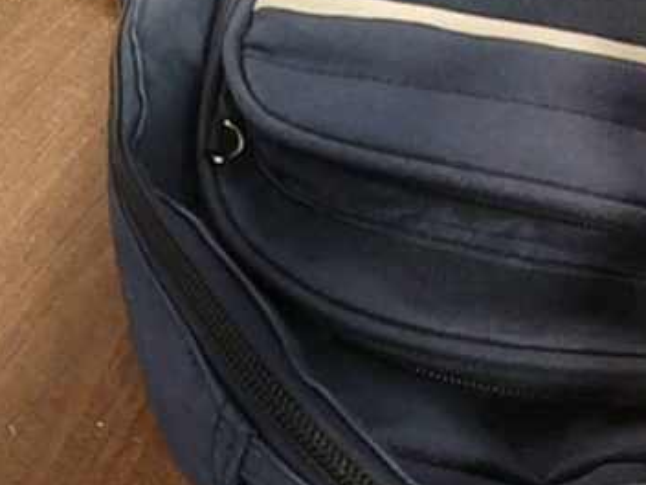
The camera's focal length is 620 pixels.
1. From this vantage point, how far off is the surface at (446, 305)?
0.126 meters from the camera.
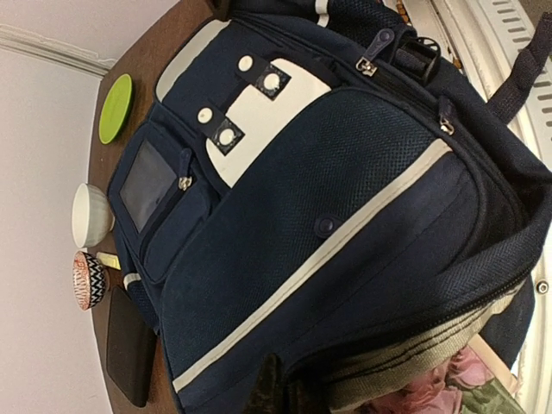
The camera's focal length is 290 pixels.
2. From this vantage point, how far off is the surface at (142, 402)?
0.401 meters from the camera.
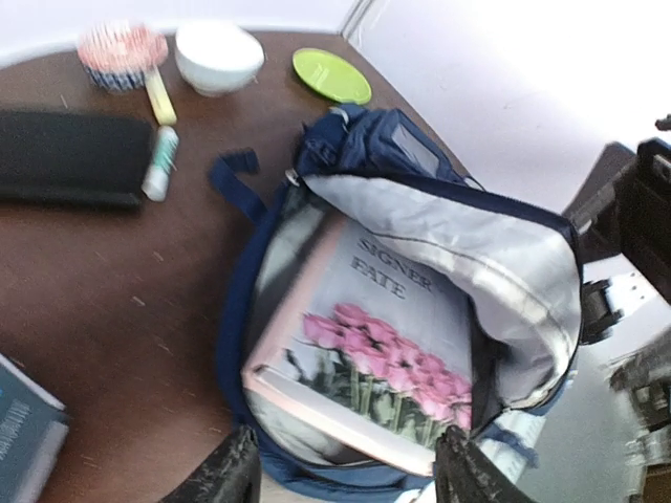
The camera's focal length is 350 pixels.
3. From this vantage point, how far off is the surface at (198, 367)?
0.269 meters from the camera.
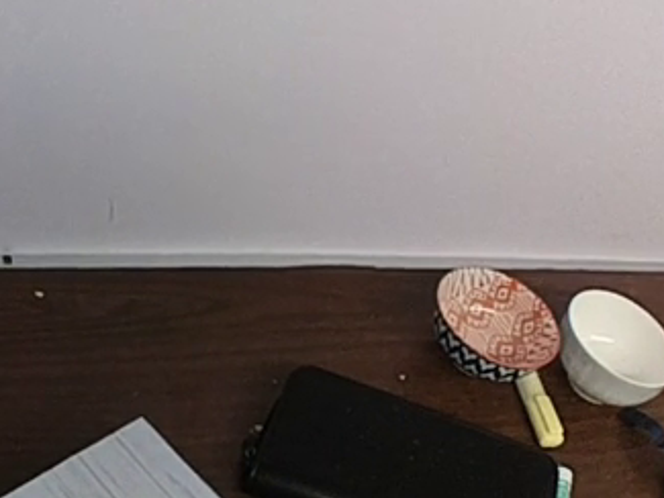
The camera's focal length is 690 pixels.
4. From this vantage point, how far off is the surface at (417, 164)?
0.644 meters from the camera.
